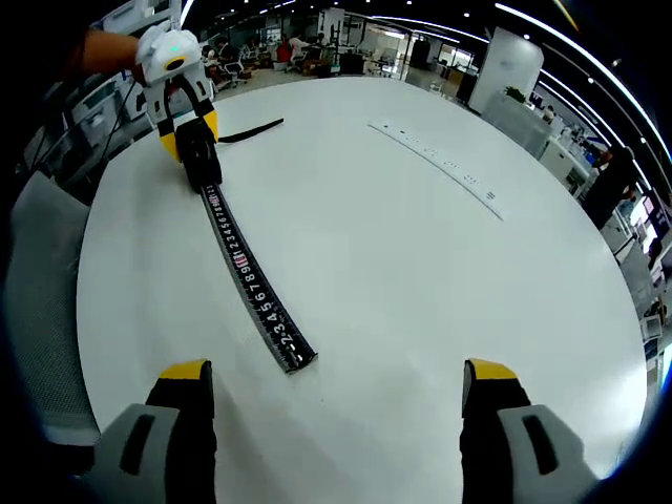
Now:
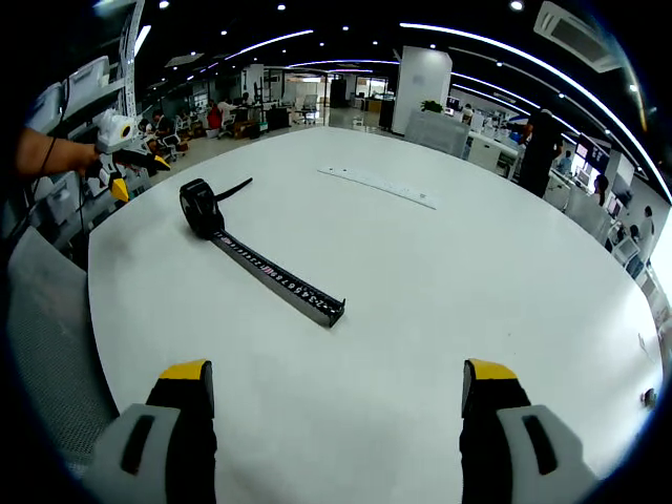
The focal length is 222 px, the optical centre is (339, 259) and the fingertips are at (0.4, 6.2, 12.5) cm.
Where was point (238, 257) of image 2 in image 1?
[217, 230]
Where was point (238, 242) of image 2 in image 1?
[227, 205]
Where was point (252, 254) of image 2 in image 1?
[233, 229]
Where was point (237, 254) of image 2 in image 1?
[217, 225]
